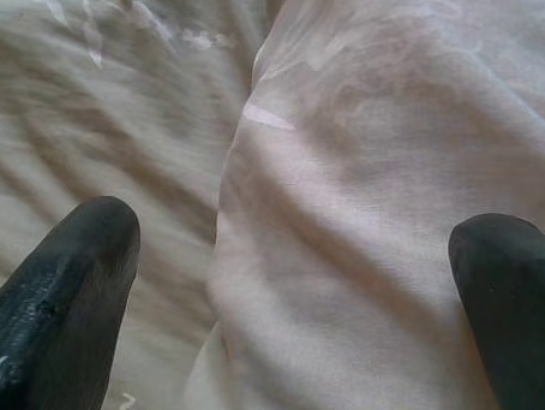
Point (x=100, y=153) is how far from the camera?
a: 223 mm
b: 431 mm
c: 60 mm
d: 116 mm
a
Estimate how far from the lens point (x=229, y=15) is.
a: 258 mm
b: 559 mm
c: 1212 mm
a
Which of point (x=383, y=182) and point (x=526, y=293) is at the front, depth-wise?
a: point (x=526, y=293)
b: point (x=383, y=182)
a
